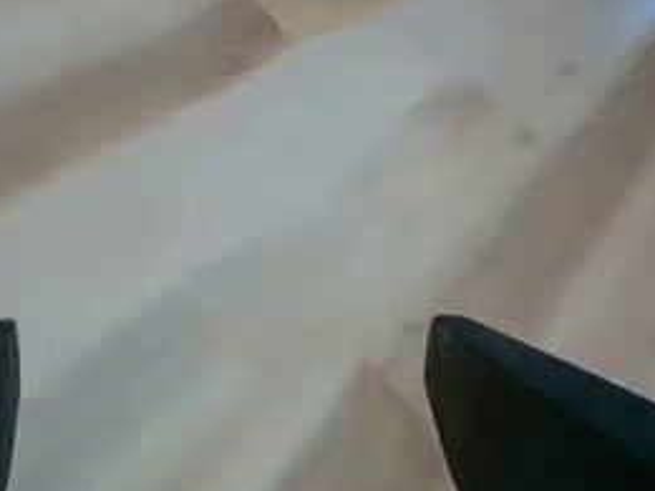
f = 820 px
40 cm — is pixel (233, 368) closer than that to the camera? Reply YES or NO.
YES
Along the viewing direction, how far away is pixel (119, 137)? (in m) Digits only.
0.232
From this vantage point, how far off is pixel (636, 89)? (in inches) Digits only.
18.0
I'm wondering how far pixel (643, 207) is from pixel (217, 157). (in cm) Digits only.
21.9
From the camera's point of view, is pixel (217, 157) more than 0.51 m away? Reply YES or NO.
NO
